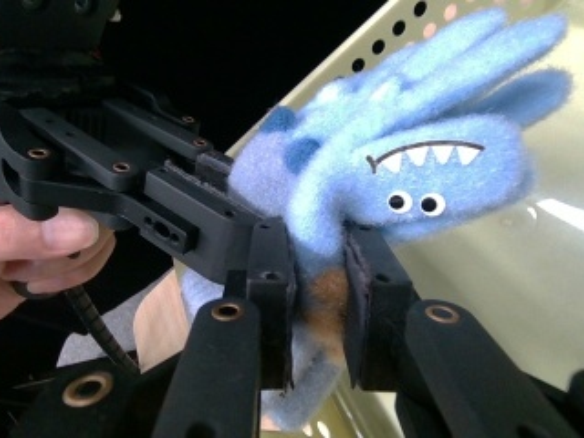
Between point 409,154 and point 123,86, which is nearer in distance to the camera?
point 409,154

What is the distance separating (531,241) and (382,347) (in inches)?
6.61

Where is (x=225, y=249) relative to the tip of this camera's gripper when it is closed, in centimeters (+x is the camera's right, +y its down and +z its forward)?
(-2.2, 0.2, 0.0)

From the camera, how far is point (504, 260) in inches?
8.12

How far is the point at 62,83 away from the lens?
5.78 inches

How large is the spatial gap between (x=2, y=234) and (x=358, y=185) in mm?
123

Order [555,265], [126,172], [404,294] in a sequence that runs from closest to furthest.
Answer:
[404,294], [126,172], [555,265]

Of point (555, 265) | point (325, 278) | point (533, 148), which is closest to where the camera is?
point (325, 278)

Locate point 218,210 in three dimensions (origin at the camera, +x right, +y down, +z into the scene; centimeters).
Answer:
(-2.1, -0.2, 11.2)

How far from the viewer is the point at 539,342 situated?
0.592ft

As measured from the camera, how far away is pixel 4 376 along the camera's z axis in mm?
1017

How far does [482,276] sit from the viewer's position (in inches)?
8.20

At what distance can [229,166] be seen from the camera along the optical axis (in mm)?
143

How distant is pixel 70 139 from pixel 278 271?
0.282ft

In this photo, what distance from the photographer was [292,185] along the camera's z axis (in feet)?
0.359

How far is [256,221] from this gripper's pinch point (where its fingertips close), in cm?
1.5

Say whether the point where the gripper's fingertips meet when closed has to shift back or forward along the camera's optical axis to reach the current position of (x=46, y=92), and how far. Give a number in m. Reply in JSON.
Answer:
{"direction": "forward", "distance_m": 0.024}

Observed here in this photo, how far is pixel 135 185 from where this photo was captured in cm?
11.9

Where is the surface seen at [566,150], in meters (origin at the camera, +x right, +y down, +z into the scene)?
(0.144, -0.036, 0.215)

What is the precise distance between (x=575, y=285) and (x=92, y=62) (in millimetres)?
236

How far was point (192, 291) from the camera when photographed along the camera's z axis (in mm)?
133

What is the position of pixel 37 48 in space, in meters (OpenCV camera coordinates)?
(-0.100, -0.067, 0.149)

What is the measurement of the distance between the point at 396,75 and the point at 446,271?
0.499 feet

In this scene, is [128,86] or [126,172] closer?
[126,172]

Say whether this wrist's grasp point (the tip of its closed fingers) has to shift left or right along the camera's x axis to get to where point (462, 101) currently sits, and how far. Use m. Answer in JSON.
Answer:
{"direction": "right", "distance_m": 0.034}

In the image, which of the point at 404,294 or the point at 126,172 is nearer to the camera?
the point at 404,294

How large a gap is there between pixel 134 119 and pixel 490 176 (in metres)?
0.129
